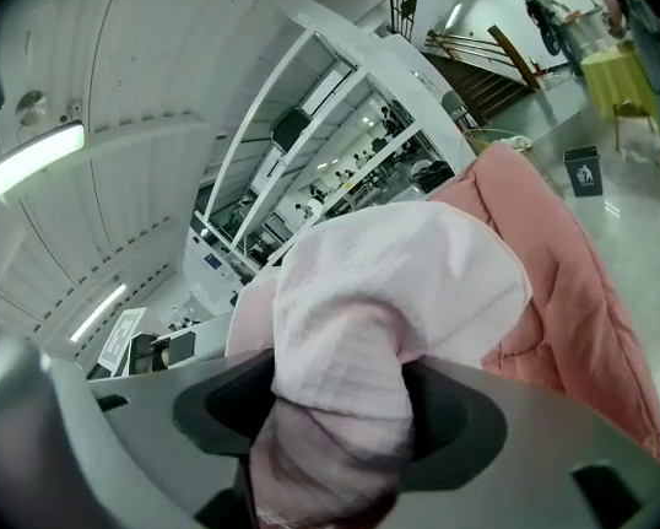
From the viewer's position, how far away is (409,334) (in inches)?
2.60

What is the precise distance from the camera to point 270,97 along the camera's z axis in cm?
96.9

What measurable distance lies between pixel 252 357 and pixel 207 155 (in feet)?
9.966

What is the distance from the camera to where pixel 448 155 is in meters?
1.052

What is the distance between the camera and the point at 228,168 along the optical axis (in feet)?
4.444

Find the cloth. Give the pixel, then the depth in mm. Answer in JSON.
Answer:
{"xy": [339, 413], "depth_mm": 55}

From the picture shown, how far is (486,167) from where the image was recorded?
35.0cm

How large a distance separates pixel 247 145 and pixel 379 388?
5.733ft

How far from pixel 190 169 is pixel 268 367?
310.3 cm

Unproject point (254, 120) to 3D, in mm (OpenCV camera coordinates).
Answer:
(-541, -1024, 1079)

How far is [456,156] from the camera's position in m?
1.043

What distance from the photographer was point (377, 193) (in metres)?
2.272

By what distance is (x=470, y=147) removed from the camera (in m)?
1.002

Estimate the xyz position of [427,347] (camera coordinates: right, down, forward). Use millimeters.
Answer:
(39, 34, 66)

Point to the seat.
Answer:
(582,313)

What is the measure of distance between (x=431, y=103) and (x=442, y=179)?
56.5 cm
